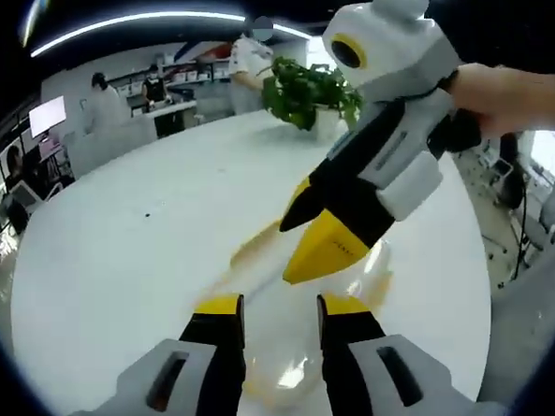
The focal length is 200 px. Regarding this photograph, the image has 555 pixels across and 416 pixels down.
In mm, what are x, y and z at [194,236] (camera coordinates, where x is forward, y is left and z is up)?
(279, 125, -44)

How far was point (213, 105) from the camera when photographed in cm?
189.8

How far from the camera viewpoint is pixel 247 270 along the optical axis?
9.19 inches

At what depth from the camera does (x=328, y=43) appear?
0.09 meters

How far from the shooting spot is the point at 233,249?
26.2cm

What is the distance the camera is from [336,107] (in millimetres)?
563

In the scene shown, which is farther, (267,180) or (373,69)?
(267,180)

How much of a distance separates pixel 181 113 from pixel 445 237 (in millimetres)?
3868

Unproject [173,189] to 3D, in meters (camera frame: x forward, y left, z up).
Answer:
(0.396, 0.230, 0.040)

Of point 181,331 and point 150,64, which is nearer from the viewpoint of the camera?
point 181,331

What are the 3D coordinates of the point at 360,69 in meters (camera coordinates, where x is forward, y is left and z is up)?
(0.093, -0.051, 0.085)

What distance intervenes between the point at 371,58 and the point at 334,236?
0.327 feet

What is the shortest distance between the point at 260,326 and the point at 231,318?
0.11 metres

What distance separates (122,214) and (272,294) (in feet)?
1.15

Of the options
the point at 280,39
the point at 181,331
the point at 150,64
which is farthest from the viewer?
the point at 280,39

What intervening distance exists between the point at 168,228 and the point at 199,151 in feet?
1.20

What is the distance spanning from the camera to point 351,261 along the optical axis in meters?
0.09

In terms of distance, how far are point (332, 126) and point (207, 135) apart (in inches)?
19.99

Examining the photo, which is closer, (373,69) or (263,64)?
(373,69)

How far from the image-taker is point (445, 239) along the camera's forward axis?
250 millimetres

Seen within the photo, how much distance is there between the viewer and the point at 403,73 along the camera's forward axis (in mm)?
68

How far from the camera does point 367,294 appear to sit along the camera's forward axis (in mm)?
197

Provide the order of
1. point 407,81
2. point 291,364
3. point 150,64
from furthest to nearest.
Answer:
point 150,64
point 291,364
point 407,81
